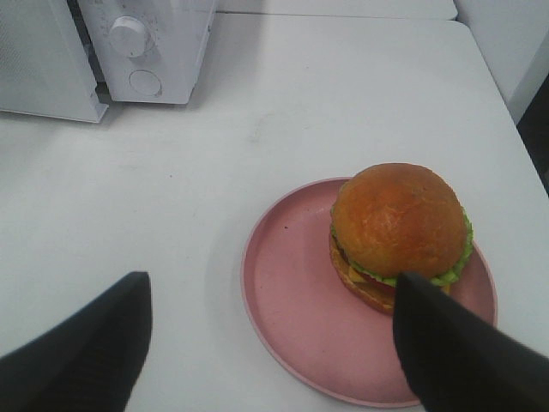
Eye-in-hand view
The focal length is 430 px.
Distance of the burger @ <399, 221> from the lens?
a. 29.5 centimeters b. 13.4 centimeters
a

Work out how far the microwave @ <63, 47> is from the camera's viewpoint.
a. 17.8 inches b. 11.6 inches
a

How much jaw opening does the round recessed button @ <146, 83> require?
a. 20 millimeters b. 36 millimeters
b

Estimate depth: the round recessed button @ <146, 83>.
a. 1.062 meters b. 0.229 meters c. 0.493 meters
c

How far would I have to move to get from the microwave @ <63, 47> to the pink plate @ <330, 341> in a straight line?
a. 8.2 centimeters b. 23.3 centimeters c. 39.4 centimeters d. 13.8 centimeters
c

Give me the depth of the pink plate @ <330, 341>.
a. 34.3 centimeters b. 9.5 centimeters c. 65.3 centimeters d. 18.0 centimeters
a

